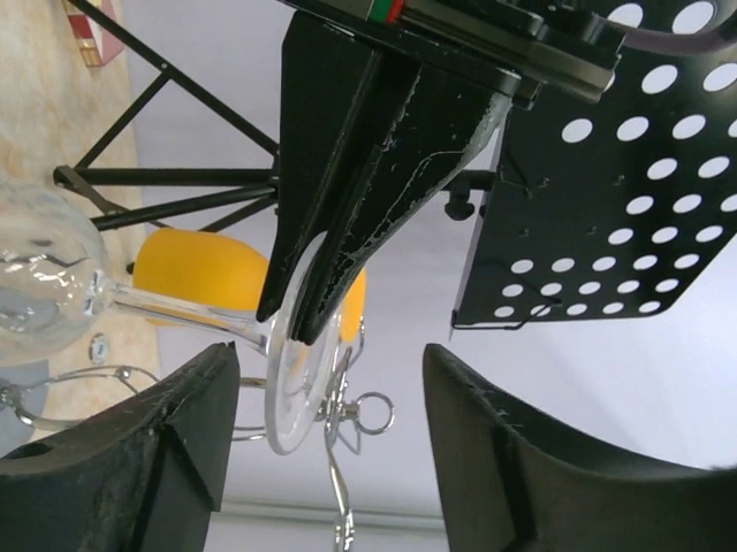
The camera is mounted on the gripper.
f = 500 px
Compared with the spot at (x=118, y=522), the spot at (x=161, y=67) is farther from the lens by 16.7 inches.
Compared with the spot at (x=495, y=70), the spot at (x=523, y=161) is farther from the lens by 12.0 inches.
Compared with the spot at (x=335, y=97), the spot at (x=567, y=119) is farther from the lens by 10.6 inches.
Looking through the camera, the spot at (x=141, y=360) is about 28.5 inches away.
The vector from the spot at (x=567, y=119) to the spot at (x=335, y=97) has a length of 12.6 inches.
